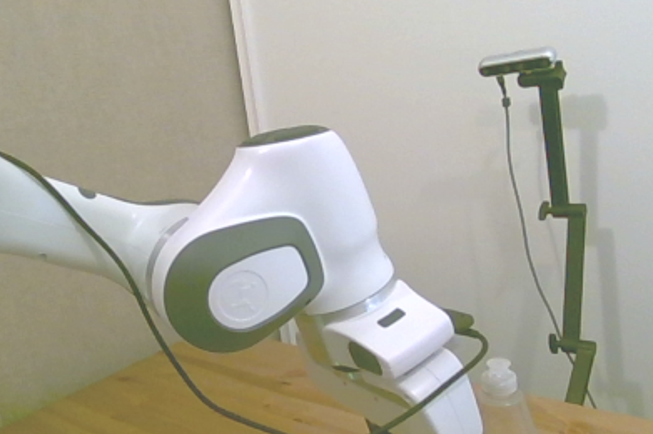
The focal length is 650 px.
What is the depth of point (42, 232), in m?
0.476
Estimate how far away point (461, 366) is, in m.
0.464
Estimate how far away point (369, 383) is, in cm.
52.2
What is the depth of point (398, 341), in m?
0.453
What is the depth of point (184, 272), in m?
0.416
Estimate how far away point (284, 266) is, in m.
0.430
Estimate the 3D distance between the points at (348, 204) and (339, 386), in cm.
18.7
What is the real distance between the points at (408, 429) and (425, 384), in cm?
6.3
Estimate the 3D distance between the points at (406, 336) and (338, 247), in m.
0.078
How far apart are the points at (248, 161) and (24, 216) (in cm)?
16.5
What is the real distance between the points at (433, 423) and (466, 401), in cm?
3.1
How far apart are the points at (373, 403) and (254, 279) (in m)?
0.171
